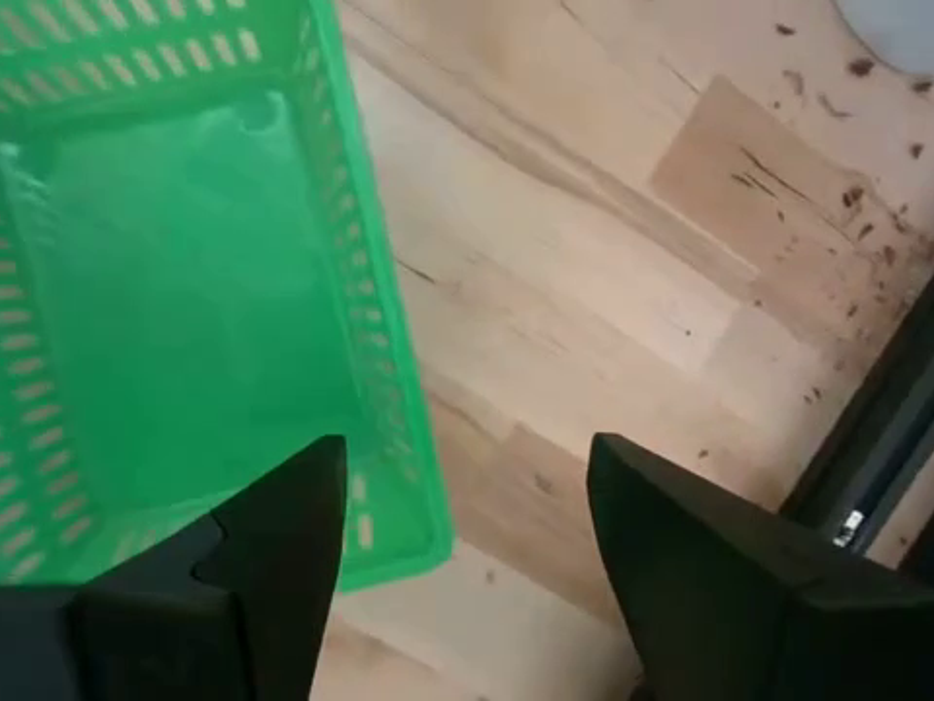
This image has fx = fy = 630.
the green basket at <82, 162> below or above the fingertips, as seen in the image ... above
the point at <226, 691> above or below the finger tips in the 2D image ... below
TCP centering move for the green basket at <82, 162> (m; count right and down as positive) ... (-0.106, -0.044)
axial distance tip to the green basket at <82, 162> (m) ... 0.094
